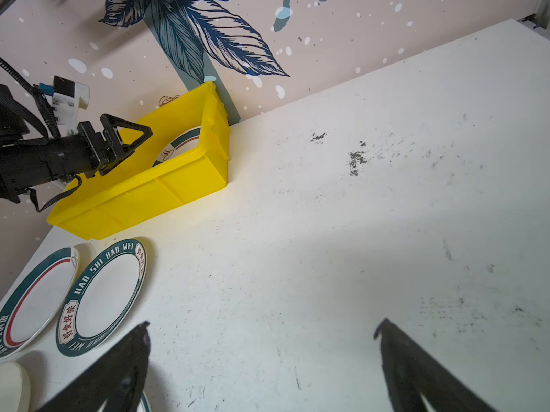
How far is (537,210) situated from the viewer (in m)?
0.23

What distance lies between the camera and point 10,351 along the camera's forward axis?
38.1 cm

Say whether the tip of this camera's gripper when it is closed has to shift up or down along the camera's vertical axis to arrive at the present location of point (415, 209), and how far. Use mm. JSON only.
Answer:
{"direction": "up", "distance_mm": 46}

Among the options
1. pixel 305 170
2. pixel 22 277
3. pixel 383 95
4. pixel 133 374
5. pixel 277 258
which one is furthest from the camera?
pixel 22 277

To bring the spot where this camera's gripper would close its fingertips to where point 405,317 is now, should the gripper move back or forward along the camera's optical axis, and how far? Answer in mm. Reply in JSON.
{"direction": "forward", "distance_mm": 128}

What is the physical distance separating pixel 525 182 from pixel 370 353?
0.752 ft

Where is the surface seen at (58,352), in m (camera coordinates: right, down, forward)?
(-0.350, 0.221, 0.362)

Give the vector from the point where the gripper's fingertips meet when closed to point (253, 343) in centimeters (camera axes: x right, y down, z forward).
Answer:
(-2.0, 9.4, 16.5)

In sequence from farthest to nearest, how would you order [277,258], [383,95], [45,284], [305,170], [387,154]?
1. [45,284]
2. [383,95]
3. [305,170]
4. [387,154]
5. [277,258]

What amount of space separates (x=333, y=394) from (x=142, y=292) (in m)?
0.31

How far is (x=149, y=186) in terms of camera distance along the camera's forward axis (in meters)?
0.40

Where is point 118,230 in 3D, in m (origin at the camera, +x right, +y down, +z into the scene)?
(-0.337, 0.048, 0.483)

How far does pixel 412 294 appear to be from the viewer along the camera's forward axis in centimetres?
23.1

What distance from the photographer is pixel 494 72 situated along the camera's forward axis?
1.127ft

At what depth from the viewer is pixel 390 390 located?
0.09 m

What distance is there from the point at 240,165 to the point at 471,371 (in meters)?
0.40

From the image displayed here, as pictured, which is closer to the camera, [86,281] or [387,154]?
[387,154]

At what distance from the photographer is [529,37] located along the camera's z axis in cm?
35.6

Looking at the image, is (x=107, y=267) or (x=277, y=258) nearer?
(x=277, y=258)

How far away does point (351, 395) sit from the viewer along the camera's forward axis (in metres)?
0.21

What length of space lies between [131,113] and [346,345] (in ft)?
2.16

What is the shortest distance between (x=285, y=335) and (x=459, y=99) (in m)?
0.38

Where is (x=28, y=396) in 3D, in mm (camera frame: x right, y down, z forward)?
(-352, 254, 319)

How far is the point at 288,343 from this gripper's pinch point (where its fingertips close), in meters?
0.18

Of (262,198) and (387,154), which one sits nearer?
(387,154)

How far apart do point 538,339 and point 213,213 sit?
38.9 cm

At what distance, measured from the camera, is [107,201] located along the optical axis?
41.1cm
